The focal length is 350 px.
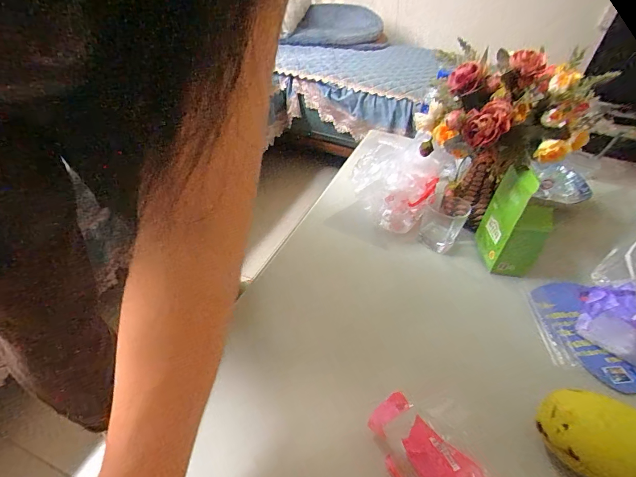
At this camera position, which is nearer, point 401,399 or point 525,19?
point 401,399

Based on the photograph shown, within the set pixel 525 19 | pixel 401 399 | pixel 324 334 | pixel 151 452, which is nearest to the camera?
pixel 151 452

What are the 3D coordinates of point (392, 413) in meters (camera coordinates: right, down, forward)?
(0.073, 0.171, 0.347)

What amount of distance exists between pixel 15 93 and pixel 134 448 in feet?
1.215

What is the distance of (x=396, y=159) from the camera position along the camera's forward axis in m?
0.646

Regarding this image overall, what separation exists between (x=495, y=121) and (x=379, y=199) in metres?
0.222

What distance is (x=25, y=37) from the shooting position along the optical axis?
35.4 centimetres

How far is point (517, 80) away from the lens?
491 millimetres

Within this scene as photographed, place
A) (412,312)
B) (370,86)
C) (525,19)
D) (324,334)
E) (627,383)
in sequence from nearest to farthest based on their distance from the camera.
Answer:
1. (627,383)
2. (525,19)
3. (412,312)
4. (324,334)
5. (370,86)

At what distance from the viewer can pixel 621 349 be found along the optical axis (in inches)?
18.34

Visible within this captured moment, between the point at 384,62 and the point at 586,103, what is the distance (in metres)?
1.047

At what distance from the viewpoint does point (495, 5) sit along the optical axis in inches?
21.31

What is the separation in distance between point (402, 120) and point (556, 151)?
90.4cm

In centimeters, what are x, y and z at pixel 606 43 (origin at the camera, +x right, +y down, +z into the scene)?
(36.4, -24.6, 44.6)

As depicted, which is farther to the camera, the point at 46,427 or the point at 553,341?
the point at 46,427

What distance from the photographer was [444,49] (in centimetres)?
57.7

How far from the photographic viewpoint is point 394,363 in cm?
67.0

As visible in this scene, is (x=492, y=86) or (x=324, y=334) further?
(x=324, y=334)

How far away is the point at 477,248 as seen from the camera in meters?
0.627

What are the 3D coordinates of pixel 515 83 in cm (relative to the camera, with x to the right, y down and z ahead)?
(27.6, -21.8, 49.5)

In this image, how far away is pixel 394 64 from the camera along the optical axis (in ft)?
4.484

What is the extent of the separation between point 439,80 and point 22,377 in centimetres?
76.1

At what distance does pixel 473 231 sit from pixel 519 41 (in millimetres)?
304
